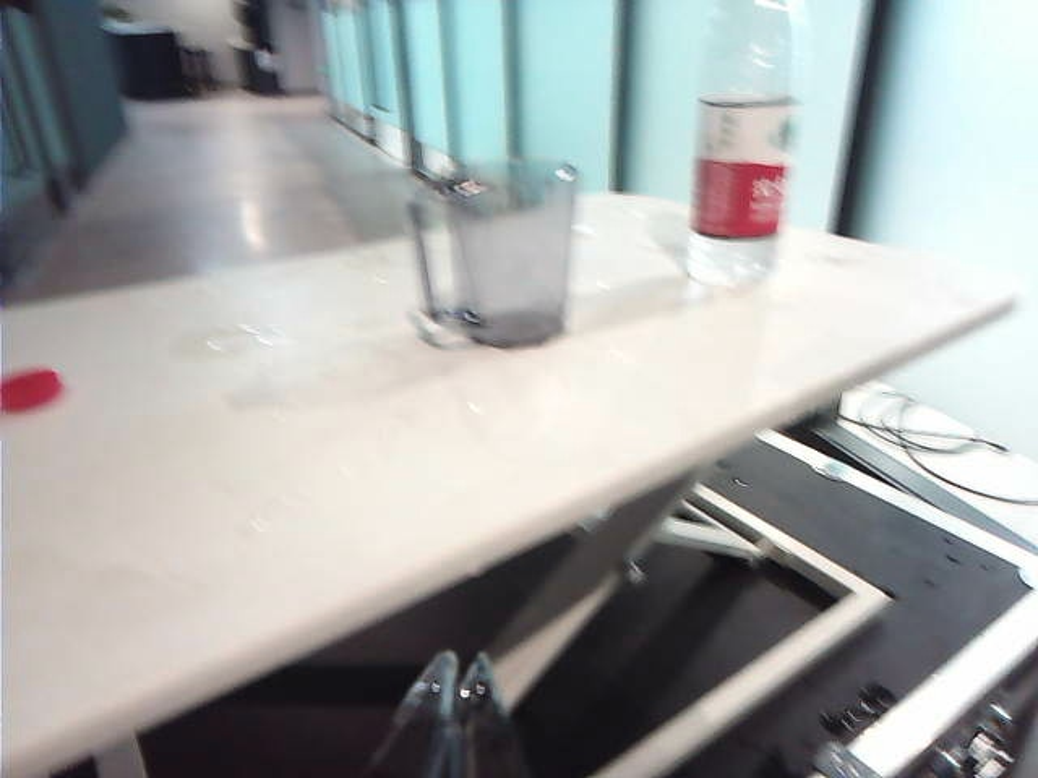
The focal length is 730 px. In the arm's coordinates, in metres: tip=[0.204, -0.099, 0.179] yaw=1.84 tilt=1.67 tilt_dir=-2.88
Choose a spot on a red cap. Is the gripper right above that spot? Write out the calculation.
Red cap: pixel (28, 391)
Going straight down, the gripper lands: below the image
Gap right in the image ≈ -0.275 m
Gap up in the image ≈ 0.299 m
Image right, in the arm's axes = (cos(yaw), sin(yaw)) = (cos(1.84), sin(1.84)) = (-0.266, 0.964)
Image up, in the arm's axes = (-sin(yaw), cos(yaw)) = (-0.964, -0.266)
Move = gap right × image right + gap up × image up = -0.275 × (-0.266, 0.964) + 0.299 × (-0.964, -0.266) = (-0.215, -0.345) m
Goal = tip + move = (0.204, -0.099) + (-0.215, -0.345) = (-0.011, -0.444) m
Length of the move = √((-0.215)² + (-0.345)²) = 0.407 m
Lined up (within 0.02 m)? 0.407 ≥ 0.02, so no
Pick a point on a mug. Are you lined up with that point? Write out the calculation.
Mug: pixel (503, 250)
Going straight down, the gripper lands: below the image
Gap right in the image ≈ -0.011 m
Gap up in the image ≈ 0.355 m
Image right, in the arm's axes = (cos(yaw), sin(yaw)) = (cos(1.84), sin(1.84)) = (-0.266, 0.964)
Image up, in the arm's axes = (-sin(yaw), cos(yaw)) = (-0.964, -0.266)
Move = gap right × image right + gap up × image up = -0.011 × (-0.266, 0.964) + 0.355 × (-0.964, -0.266) = (-0.339, -0.105) m
Goal = tip + move = (0.204, -0.099) + (-0.339, -0.105) = (-0.135, -0.204) m
Length of the move = √((-0.339)² + (-0.105)²) = 0.355 m
Lined up (within 0.02 m)? 0.355 ≥ 0.02, so no
